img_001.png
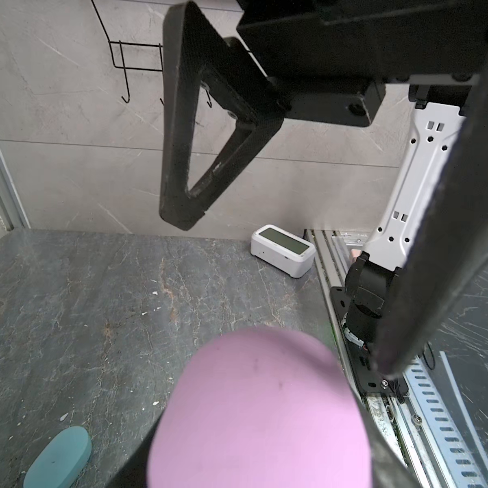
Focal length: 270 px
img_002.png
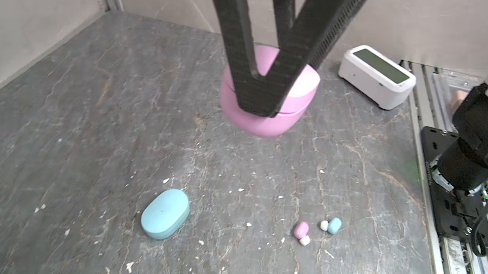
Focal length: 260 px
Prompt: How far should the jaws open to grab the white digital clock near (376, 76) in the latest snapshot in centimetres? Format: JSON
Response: {"value_cm": 8.2}

